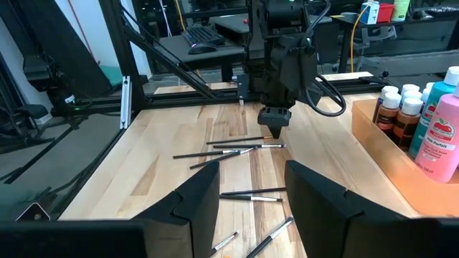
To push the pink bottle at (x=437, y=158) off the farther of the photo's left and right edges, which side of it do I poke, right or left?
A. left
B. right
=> B.
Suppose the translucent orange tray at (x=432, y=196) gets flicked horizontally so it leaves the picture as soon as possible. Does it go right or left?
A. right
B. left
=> A.
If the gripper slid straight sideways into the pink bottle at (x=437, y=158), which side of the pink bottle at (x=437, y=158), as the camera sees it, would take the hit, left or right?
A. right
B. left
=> B.
